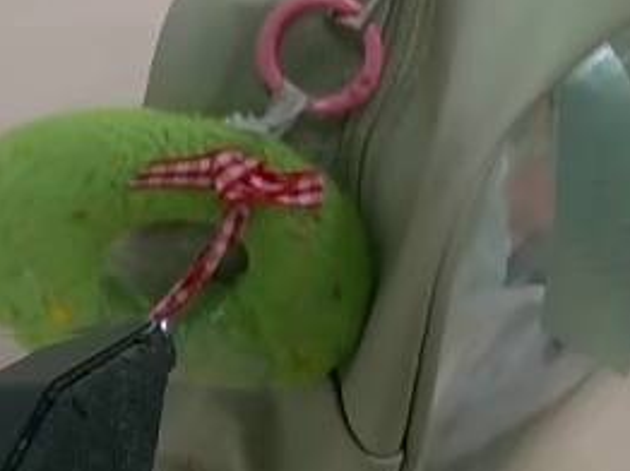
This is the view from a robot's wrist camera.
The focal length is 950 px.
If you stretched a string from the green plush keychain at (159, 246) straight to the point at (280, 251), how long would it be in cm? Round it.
2 centimetres
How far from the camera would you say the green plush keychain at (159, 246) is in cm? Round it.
18 centimetres
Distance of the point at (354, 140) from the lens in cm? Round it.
19 centimetres
